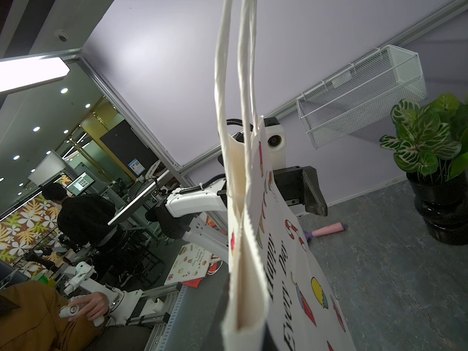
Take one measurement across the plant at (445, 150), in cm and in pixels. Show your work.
Physical size ~ 14.7 cm
Edges: (436, 99), (451, 178)
Size in pixels = sqrt((451 - 436)**2 + (178 - 99)**2) = 80 px
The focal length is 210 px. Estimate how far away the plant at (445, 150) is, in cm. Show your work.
Distance = focal length * physical size / size in pixels = 210 * 14.7 / 80 = 38.6 cm
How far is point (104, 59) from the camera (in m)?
0.74
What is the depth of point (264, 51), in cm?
62.7
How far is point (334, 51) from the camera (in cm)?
58.9
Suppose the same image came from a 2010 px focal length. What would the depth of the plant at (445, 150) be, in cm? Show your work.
Distance = focal length * physical size / size in pixels = 2010 * 14.7 / 80 = 369.3 cm
